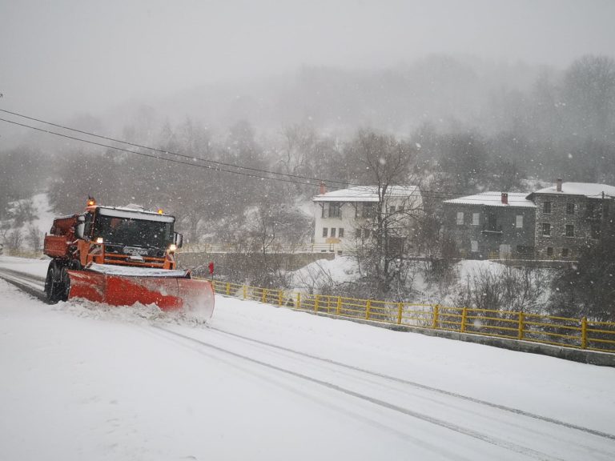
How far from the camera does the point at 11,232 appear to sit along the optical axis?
75438 mm

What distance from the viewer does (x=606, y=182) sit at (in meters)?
74.5

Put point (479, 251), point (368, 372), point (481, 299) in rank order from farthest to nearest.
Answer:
point (479, 251)
point (481, 299)
point (368, 372)

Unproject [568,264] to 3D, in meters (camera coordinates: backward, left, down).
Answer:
(-34.22, -22.88, 2.98)

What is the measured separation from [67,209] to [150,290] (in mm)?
75428

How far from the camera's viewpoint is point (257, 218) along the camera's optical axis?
57.9 meters

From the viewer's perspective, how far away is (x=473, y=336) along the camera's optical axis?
42.3ft

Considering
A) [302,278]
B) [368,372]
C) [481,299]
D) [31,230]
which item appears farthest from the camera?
[31,230]

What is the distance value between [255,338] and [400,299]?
75.5ft

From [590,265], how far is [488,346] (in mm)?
25671

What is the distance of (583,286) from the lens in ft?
101

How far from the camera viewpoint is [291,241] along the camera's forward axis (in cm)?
5447

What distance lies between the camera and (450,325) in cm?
2498

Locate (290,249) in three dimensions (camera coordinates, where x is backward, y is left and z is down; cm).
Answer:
(-4231, 186, 204)

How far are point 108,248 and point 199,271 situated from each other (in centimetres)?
2876

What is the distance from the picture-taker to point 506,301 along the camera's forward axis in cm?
2906

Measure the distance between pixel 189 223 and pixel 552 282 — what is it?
51660 millimetres

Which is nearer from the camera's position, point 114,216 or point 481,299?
point 114,216

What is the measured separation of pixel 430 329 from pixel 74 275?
1158 cm

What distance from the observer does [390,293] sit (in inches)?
1264

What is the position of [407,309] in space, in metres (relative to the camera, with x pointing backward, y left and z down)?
(-31.28, -8.04, 6.31)

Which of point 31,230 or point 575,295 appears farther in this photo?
point 31,230

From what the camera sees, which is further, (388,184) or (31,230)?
(31,230)
